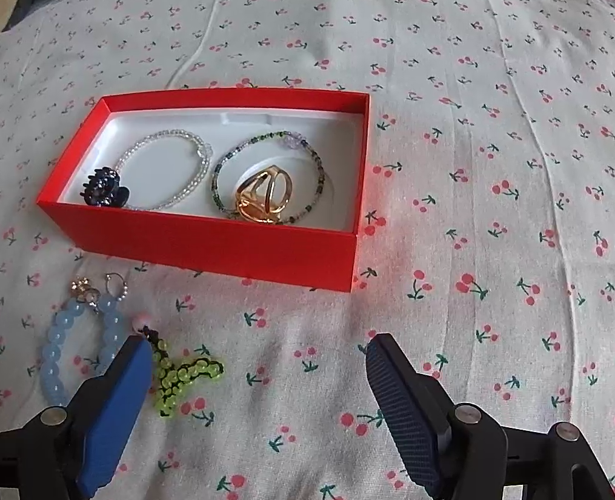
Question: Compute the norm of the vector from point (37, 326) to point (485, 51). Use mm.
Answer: approx. 421 millimeters

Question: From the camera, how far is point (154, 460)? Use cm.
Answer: approx. 14.9 centimeters

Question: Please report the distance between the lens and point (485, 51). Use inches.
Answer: approx. 11.2 inches

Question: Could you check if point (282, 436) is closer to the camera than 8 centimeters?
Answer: no

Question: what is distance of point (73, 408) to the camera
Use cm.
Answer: approx. 6.8 centimeters

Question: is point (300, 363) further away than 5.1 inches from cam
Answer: yes

